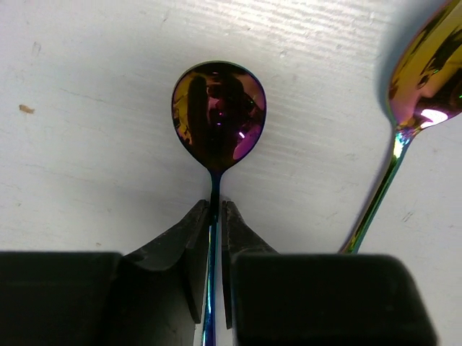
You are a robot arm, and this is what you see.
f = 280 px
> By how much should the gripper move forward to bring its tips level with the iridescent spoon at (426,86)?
around 1.4 cm
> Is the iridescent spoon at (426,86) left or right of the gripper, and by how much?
8.2 cm to the right
